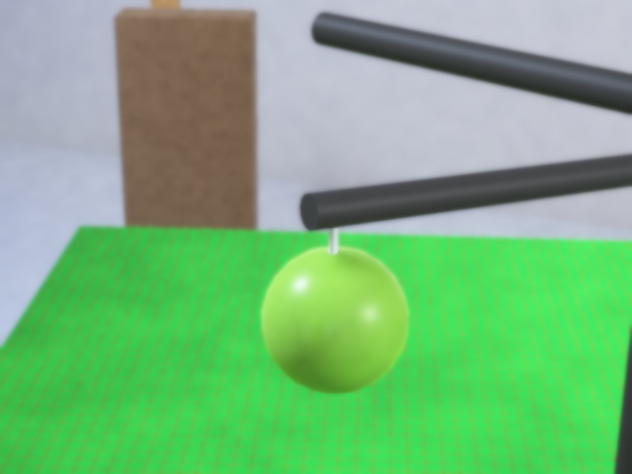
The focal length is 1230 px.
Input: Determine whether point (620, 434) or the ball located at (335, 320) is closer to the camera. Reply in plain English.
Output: Comparing point (620, 434) and the ball located at (335, 320), the smaller distance from the camera belongs to the ball located at (335, 320).
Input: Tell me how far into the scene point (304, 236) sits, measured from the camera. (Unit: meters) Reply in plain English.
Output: The estimated depth of point (304, 236) from the camera is 0.962 m.
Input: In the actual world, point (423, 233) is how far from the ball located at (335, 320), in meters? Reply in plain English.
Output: Point (423, 233) and the ball located at (335, 320) are 3.127 m apart.
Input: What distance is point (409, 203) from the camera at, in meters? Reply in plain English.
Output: From the lens, point (409, 203) is about 0.350 m away.
